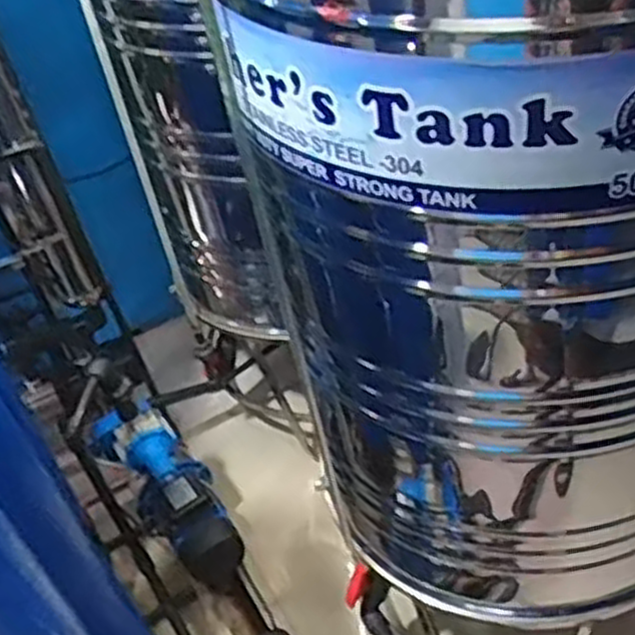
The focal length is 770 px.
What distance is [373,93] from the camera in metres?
0.727

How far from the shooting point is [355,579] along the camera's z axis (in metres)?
1.612

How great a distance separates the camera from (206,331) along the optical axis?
217.9 cm

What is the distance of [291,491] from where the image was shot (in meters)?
2.269

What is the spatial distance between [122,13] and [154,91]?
0.533 feet

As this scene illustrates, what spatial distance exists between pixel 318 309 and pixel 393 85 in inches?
16.93

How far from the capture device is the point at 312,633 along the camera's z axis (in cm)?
187.2

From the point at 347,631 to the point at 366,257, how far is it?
1.256 meters

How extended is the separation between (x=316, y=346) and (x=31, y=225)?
3.433ft

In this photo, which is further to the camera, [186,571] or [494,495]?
[186,571]

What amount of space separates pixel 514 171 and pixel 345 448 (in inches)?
26.40

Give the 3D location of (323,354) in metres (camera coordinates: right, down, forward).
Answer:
(0.013, 0.053, 1.137)

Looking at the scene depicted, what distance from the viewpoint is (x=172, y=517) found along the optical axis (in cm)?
182.0

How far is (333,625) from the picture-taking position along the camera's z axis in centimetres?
190.9

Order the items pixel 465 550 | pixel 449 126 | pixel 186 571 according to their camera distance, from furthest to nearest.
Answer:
pixel 186 571 > pixel 465 550 > pixel 449 126

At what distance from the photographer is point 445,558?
1283mm

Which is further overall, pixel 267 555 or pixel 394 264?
pixel 267 555

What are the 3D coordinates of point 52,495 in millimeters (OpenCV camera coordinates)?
(-397, 273, 1274)

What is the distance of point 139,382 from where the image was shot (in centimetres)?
229.2

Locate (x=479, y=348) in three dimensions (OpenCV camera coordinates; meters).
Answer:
(0.248, 0.047, 1.149)

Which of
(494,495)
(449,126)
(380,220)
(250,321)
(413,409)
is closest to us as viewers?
(449,126)

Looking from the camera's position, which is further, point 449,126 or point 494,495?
point 494,495

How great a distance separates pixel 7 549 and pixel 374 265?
477mm
